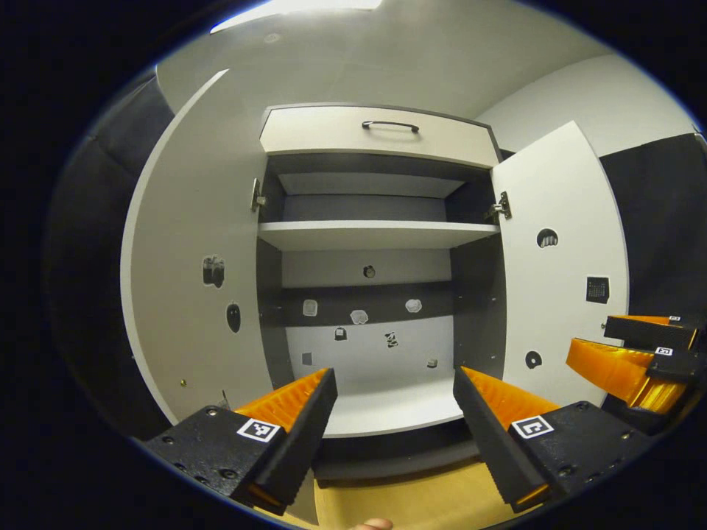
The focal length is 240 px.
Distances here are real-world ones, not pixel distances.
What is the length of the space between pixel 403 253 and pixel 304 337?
39.6cm

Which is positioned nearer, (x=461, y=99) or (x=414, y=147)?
(x=414, y=147)

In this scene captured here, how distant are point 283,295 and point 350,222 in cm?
36.6

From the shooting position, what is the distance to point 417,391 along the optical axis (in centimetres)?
51.9

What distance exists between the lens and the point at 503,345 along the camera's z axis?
40.0 cm

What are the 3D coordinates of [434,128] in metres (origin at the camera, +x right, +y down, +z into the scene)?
(0.153, -0.323, 0.388)

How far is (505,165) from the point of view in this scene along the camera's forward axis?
355 mm

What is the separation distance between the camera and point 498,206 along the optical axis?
393 mm

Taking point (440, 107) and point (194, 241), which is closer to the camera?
point (194, 241)

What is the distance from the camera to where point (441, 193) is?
2.058 ft

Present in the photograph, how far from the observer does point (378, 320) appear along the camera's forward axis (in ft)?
2.111

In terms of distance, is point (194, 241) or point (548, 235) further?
point (548, 235)

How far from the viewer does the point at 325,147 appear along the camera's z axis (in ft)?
1.227

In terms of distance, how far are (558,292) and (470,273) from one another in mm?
294

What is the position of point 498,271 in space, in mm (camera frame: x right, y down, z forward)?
(305, 16, 431)

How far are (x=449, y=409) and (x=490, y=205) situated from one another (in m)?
0.532

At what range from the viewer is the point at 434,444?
421 millimetres
